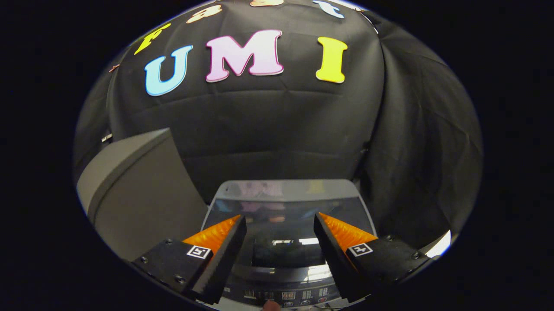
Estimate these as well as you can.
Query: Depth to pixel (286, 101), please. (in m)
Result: roughly 0.574 meters
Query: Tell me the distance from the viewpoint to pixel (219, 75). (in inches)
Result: roughly 18.5 inches
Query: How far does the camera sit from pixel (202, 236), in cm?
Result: roughly 9.0 centimeters
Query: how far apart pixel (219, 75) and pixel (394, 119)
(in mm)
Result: roughly 862 millimeters
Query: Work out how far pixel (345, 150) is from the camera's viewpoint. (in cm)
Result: roughly 74.2 centimeters
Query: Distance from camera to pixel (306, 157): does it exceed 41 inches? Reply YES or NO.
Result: NO
